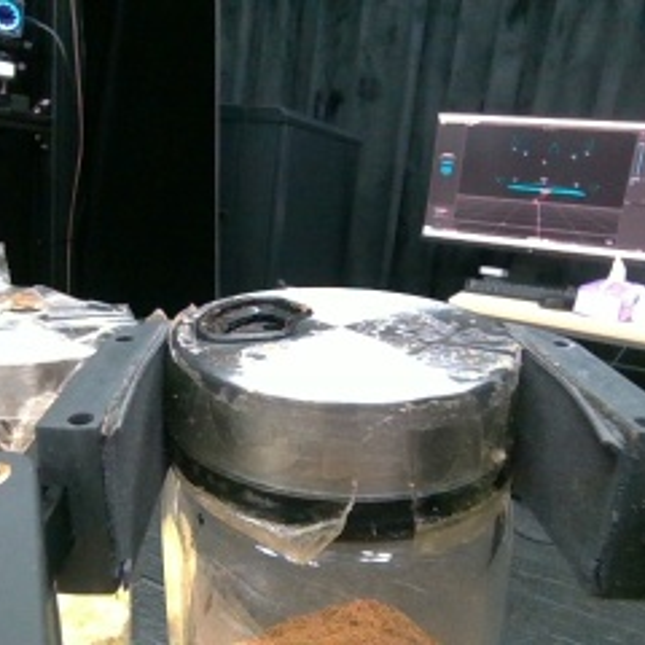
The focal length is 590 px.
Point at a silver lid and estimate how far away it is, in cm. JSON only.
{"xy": [342, 385], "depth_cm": 7.1}
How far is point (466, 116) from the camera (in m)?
1.626
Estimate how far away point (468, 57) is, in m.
1.833
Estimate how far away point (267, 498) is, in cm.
7.1
